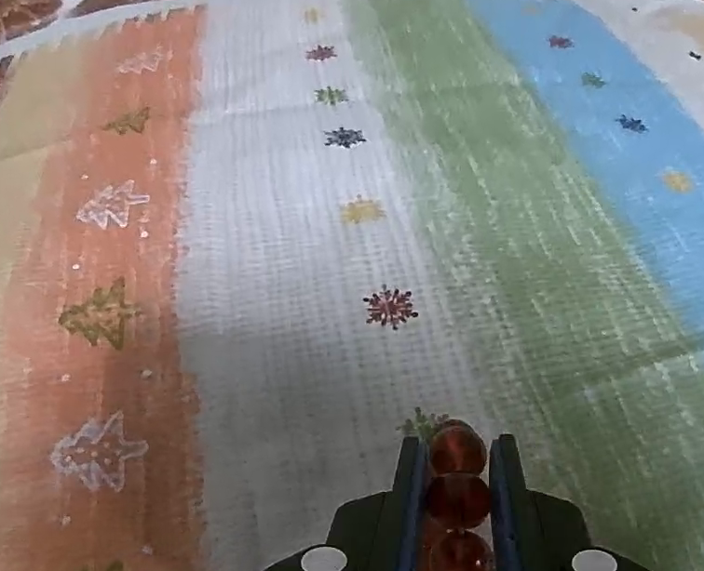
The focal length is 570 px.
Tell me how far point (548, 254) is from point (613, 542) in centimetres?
14.3

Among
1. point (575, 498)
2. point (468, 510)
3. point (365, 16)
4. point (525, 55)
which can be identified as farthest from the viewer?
point (365, 16)

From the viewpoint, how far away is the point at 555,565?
70 mm

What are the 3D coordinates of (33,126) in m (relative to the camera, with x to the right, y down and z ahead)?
(-0.233, -0.114, 0.355)

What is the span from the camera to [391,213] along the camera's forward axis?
285mm

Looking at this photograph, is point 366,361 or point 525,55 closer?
point 366,361

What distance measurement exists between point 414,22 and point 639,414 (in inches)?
13.77

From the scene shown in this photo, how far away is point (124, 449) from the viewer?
208 millimetres

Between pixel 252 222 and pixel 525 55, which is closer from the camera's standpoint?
pixel 252 222

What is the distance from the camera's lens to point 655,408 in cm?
21.0

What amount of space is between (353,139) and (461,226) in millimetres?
90

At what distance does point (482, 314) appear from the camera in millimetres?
244

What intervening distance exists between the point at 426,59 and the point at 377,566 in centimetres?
37.6

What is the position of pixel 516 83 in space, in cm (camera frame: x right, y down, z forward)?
(11.0, -14.3, 36.9)

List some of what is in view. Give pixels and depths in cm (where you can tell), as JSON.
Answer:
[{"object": "striped cloth", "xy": [540, 225], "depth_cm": 28.0}, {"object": "red bead bracelet", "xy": [458, 541]}]

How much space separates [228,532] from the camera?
0.187 m

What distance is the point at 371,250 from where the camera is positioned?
0.269 metres

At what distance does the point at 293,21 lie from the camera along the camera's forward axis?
0.428 meters
